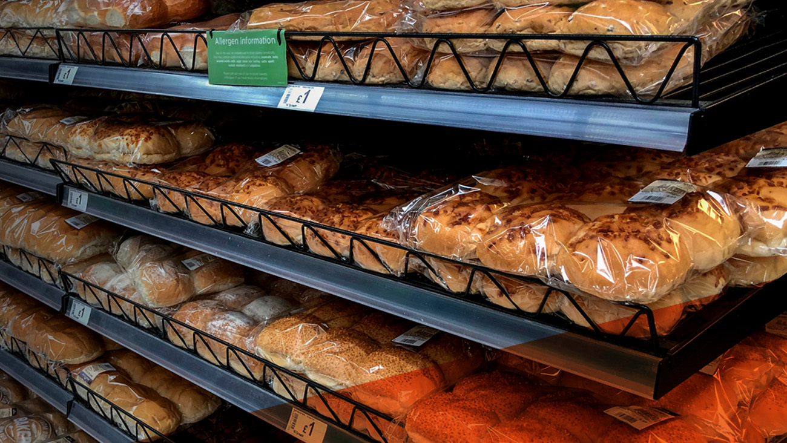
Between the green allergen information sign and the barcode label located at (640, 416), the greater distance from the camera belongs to the green allergen information sign.
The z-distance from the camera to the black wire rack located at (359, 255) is 80.8 cm.
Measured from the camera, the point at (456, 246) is 71.1 cm away.
